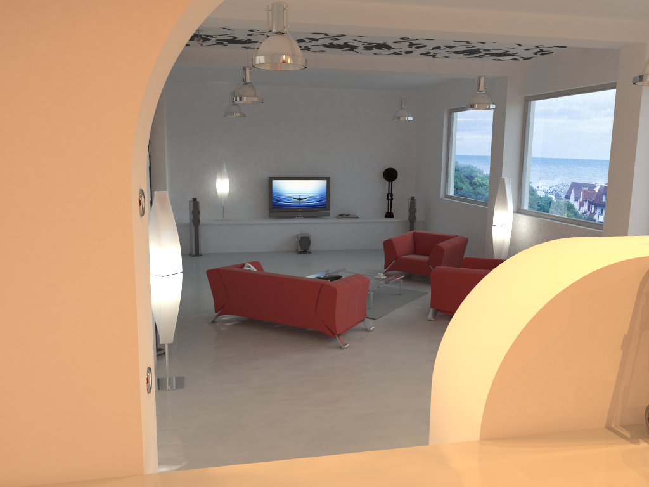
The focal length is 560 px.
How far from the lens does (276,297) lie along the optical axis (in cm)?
643

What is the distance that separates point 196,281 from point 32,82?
7701 millimetres

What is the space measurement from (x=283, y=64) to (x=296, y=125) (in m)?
8.47

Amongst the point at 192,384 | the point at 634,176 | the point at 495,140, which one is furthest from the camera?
the point at 495,140

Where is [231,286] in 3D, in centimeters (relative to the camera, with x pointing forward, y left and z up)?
(671, 112, -52)

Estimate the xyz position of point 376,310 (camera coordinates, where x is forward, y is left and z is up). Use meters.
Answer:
(7.65, -0.70, -0.91)

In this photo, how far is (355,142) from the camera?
498 inches

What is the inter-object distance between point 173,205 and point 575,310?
10.7 metres

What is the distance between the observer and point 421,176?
1267cm

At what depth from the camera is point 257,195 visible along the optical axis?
40.7 ft

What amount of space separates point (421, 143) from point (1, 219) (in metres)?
11.5

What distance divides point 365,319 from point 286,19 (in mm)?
4038

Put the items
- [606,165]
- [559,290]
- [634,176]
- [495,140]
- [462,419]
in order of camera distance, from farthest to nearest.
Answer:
[495,140] → [606,165] → [634,176] → [462,419] → [559,290]

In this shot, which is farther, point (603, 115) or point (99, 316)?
point (603, 115)

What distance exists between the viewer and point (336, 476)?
2.01m

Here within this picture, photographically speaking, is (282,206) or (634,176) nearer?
(634,176)

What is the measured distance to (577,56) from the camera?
23.9 ft

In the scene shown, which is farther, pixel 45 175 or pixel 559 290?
pixel 559 290

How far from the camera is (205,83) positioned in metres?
11.7

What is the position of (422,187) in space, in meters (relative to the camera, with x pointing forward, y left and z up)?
(12.65, -2.20, 1.26)

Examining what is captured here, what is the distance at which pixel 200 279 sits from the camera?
30.8 feet

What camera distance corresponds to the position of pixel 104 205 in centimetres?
184

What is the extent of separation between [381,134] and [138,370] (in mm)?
11350
